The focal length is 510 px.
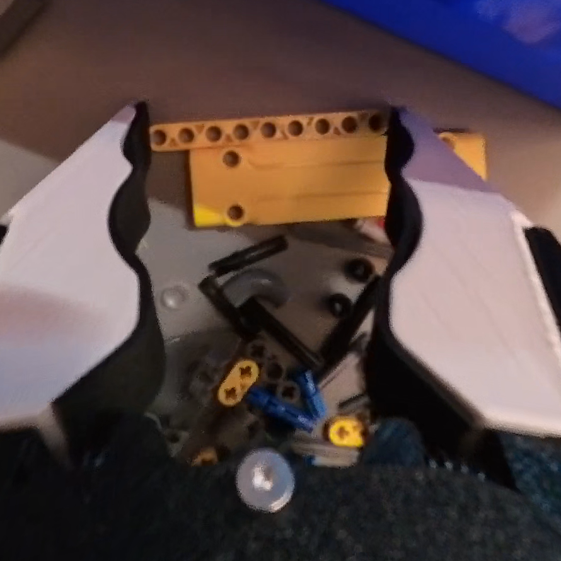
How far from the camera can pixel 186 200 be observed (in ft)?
0.508

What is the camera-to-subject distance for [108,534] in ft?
0.181

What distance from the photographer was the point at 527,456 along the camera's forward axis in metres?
0.065

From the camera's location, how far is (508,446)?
0.067 metres

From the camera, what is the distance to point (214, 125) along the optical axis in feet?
0.464

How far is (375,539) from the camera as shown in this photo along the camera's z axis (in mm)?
55

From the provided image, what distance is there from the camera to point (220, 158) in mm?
144
